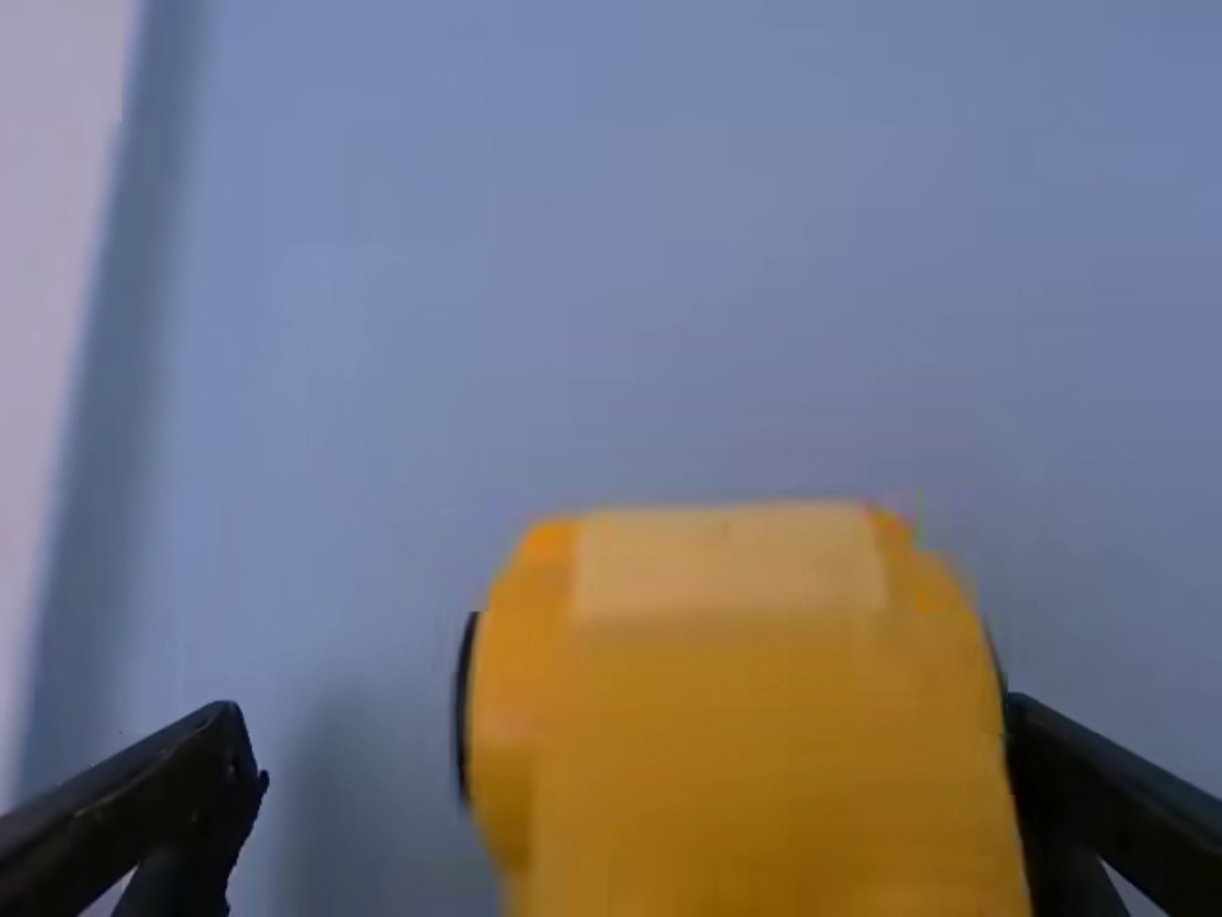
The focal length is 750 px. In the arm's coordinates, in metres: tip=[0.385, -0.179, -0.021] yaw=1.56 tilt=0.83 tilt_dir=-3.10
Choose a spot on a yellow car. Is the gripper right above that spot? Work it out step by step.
Yellow car: at (762, 726)
Where the gripper would land: (618, 742)
Error right in the picture ~ 0.015 m
Error up in the picture ~ 0.001 m
Picture right, in the arm's axes = (cos(yaw), sin(yaw)) = (cos(1.56), sin(1.56)) = (0.011, 1.000)
Picture up, in the arm's axes = (-sin(yaw), cos(yaw)) = (-1.000, 0.011)
Move = error right * picture right + error up * picture up = 0.015 * (0.011, 1.000) + 0.001 * (-1.000, 0.011) = (-0.001, 0.015) m
Target = tip + move = (0.385, -0.179) + (-0.001, 0.015) = (0.384, -0.164) m
Length of the move = sqrt((-0.001)**2 + 0.015**2) = 0.015 m
Lined up (within 0.02 m)? 0.015 < 0.02, so yes
